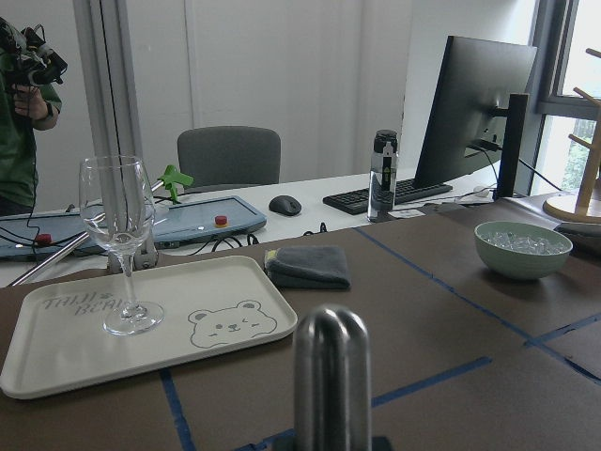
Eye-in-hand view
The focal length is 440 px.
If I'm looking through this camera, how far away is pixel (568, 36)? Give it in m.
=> 2.516 m
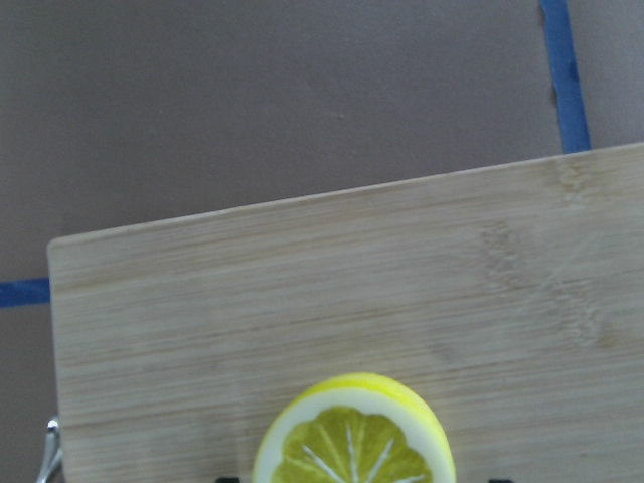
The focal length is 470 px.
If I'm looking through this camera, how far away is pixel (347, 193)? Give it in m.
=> 0.164 m
